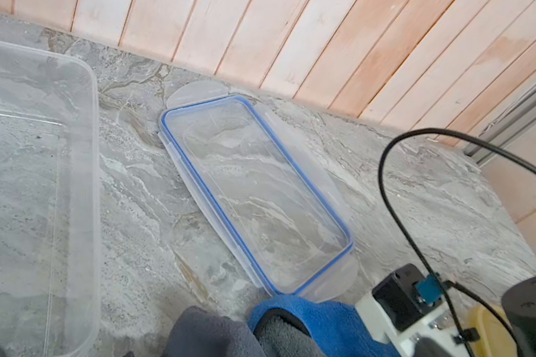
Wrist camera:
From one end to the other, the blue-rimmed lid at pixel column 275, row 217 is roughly 25.7 centimeters.
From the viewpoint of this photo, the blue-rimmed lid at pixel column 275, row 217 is 43.9 centimeters away.
